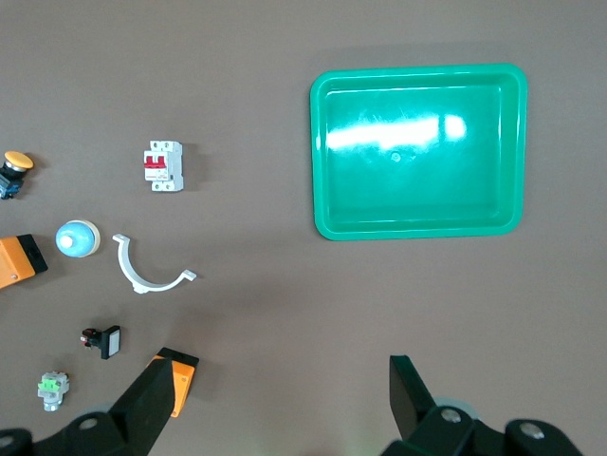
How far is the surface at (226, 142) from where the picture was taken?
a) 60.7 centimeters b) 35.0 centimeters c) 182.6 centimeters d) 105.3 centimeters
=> a
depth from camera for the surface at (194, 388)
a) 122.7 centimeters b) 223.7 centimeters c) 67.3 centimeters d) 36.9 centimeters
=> c
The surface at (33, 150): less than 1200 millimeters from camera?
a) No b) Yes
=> b
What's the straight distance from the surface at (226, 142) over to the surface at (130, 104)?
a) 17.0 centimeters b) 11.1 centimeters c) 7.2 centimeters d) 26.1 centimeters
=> a
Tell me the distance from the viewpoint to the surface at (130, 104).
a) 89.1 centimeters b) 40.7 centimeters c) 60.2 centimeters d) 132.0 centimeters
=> c
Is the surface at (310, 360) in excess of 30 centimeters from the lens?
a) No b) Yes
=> b
